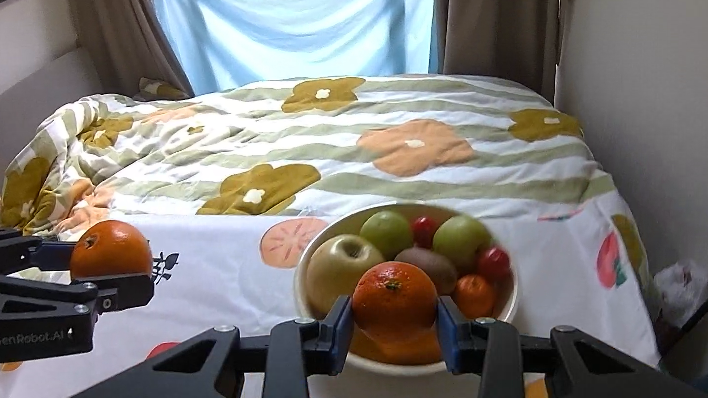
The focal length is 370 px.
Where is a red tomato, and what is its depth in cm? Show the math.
Position in the image: (491, 262)
Endpoints: (493, 247), (493, 282)
Span in pixels = 282 - 247 = 35 px
True span ≈ 3.1 cm
Depth = focal length · true span / span in pixels = 370 · 3.1 / 35 = 32.8 cm
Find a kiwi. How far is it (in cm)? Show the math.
Position in the image: (437, 267)
Endpoints: (407, 248), (454, 285)
Span in pixels = √((454 - 407)² + (285 - 248)²) = 60 px
True span ≈ 5.3 cm
Depth = focal length · true span / span in pixels = 370 · 5.3 / 60 = 32.7 cm
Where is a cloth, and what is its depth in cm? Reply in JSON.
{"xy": [347, 7], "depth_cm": 140.6}
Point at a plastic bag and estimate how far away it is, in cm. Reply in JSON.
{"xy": [683, 287], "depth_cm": 62.3}
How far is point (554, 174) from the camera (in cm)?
78.6
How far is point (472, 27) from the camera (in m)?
1.30
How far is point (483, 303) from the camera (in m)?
0.30
